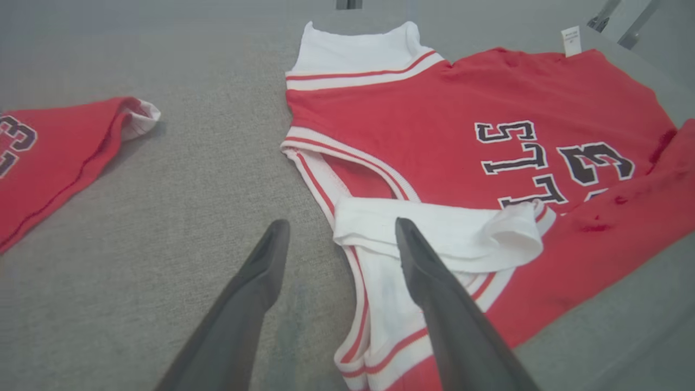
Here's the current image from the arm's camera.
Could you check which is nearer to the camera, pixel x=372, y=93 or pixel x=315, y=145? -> pixel x=315, y=145
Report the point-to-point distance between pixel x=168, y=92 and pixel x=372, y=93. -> 17.5 centimeters
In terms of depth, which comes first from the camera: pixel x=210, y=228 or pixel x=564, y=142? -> pixel x=210, y=228
